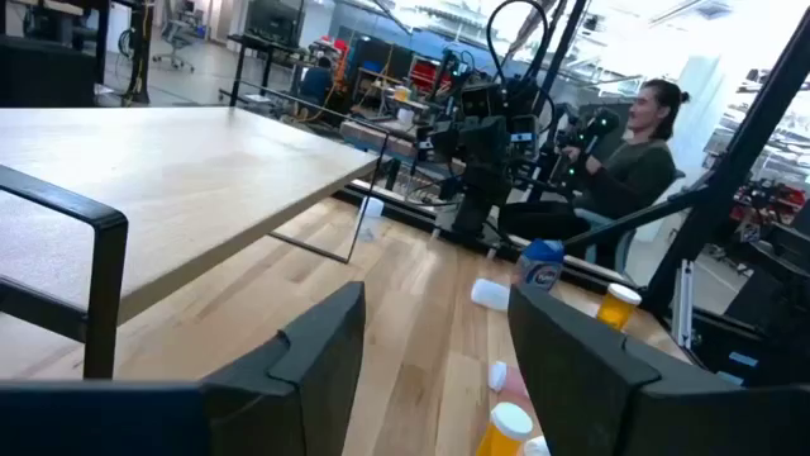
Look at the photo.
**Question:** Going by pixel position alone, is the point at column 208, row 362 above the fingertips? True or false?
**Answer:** false

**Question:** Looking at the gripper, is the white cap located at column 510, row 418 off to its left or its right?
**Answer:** right

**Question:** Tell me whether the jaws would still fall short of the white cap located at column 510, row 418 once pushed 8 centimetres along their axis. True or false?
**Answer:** true

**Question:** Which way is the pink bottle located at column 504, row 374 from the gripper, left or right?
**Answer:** right

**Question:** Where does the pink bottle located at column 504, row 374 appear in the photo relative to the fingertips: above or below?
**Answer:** below

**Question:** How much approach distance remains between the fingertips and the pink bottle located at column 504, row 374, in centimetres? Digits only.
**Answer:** 23

